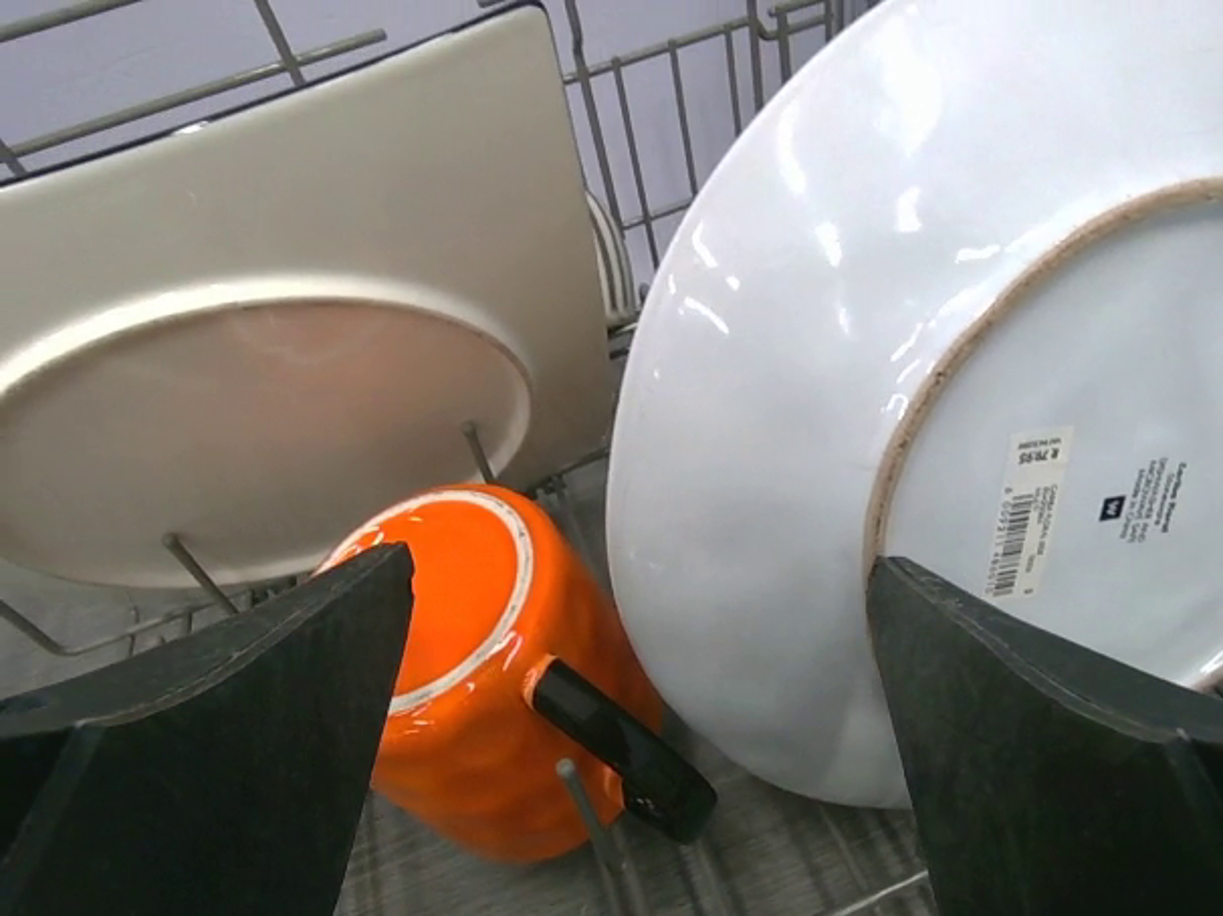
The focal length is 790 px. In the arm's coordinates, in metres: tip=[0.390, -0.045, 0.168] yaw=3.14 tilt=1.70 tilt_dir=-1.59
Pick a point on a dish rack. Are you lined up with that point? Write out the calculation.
Dish rack: pixel (792, 882)
Going straight down, the gripper lands at: (659, 666)
Gap right in the picture ~ 0.022 m
Gap up in the picture ~ 0.001 m
Picture right, in the arm's axes = (cos(yaw), sin(yaw)) = (cos(3.14), sin(3.14)) = (-1.000, 0.002)
Picture up, in the arm's axes = (-sin(yaw), cos(yaw)) = (-0.002, -1.000)
Move = gap right * picture right + gap up * picture up = 0.022 * (-1.000, 0.002) + 0.001 * (-0.002, -1.000) = (-0.022, -0.001) m
Target = tip + move = (0.390, -0.045) + (-0.022, -0.001) = (0.368, -0.046) m
Distance to move = sqrt((-0.022)**2 + (-0.001)**2) = 0.022 m
Lined up (within 0.02 m)? 0.022 >= 0.02, so no
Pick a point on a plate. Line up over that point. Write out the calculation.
Plate: pixel (965, 331)
Going straight down, the gripper lands at: (659, 666)
Gap right in the picture ~ 0.062 m
Gap up in the picture ~ 0.014 m
Picture right, in the arm's axes = (cos(yaw), sin(yaw)) = (cos(3.14), sin(3.14)) = (-1.000, 0.002)
Picture up, in the arm's axes = (-sin(yaw), cos(yaw)) = (-0.002, -1.000)
Move = gap right * picture right + gap up * picture up = 0.062 * (-1.000, 0.002) + 0.014 * (-0.002, -1.000) = (-0.062, -0.014) m
Target = tip + move = (0.390, -0.045) + (-0.062, -0.014) = (0.328, -0.059) m
Distance to move = sqrt((-0.062)**2 + (-0.014)**2) = 0.064 m
Lined up already (within 0.02 m)? 0.064 >= 0.02, so no
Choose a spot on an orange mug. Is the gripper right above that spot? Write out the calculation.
Orange mug: pixel (517, 636)
Going straight down, the gripper lands at: (659, 666)
Gap right in the picture ~ -0.034 m
Gap up in the picture ~ 0.015 m
Picture right, in the arm's axes = (cos(yaw), sin(yaw)) = (cos(3.14), sin(3.14)) = (-1.000, 0.002)
Picture up, in the arm's axes = (-sin(yaw), cos(yaw)) = (-0.002, -1.000)
Move = gap right * picture right + gap up * picture up = -0.034 * (-1.000, 0.002) + 0.015 * (-0.002, -1.000) = (0.034, -0.015) m
Target = tip + move = (0.390, -0.045) + (0.034, -0.015) = (0.424, -0.060) m
Distance to move = sqrt(0.034**2 + (-0.015)**2) = 0.037 m
Lined up (within 0.02 m)? 0.037 >= 0.02, so no
